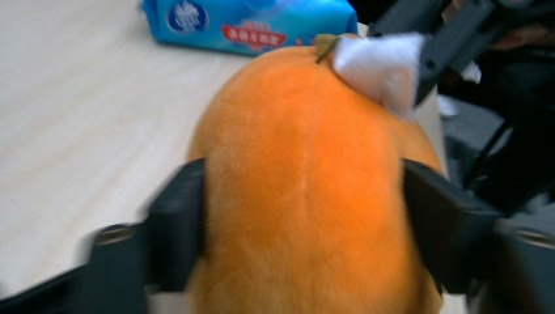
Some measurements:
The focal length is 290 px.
From the viewpoint of this shot, is the point at 268,21 under 50 cm away? Write 1 for yes and 0 for no. Answer: 1
From the viewpoint of this shot, is the point at 534,68 under 20 cm away? Write 1 for yes and 0 for no. Answer: 0
From the viewpoint of this shot, is the point at 320,187 under 3.5 cm away? Write 1 for yes and 0 for no. Answer: 0
From the viewpoint of this shot, is the point at 304,189 under 4 cm away? Write 1 for yes and 0 for no. Answer: 0
From the viewpoint of this shot, is the point at 237,192 under 5 cm away? Write 1 for yes and 0 for no. Answer: 0
From the viewpoint of this shot, is the point at 289,264 under 3 cm away? Write 1 for yes and 0 for no. Answer: 0
Let me know the depth of the point at 119,90. Give it in cm. Number only. Answer: 22.2
